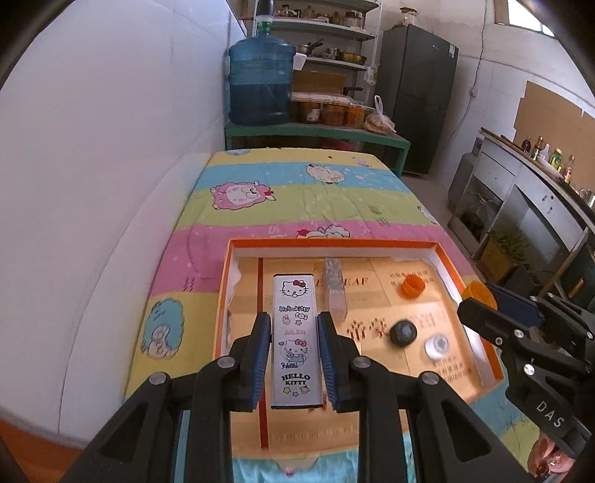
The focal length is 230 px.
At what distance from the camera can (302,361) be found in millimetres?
105

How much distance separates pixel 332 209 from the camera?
1.272 feet

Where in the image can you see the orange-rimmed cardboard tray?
(438, 252)

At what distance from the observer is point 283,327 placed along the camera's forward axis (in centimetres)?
11.5

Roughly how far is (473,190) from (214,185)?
150.3 cm

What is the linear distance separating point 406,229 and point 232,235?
29.2 cm

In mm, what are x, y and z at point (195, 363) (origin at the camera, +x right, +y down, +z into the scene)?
(-95, 100, 189)

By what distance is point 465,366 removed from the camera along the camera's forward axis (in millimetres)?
193

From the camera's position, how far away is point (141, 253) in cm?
23.8

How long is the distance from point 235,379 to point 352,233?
0.991 ft

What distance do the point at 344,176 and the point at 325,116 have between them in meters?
0.540

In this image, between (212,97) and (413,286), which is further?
(212,97)

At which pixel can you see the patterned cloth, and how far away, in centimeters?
(316, 193), 42.2 centimeters

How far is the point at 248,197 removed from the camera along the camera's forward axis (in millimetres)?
401

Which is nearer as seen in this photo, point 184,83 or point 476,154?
point 184,83

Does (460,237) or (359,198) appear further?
(460,237)

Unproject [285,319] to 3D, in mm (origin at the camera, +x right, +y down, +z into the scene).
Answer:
(-5, 32, 118)

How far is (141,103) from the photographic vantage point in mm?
186

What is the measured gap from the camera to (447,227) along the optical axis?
4.402 ft
